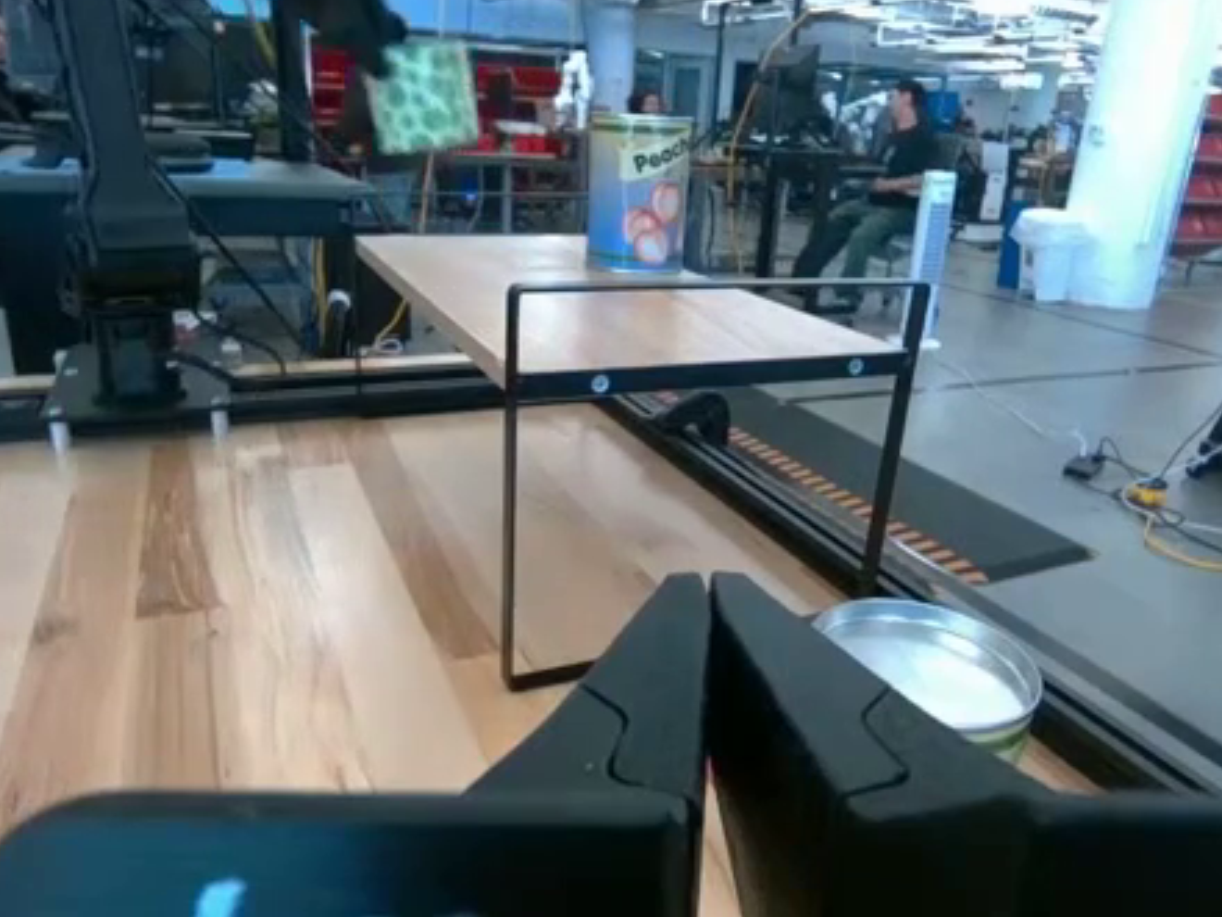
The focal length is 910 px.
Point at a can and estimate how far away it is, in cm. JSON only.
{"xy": [640, 151], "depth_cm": 55.9}
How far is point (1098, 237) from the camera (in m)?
4.09
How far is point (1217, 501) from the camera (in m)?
2.91
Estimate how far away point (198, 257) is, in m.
0.64
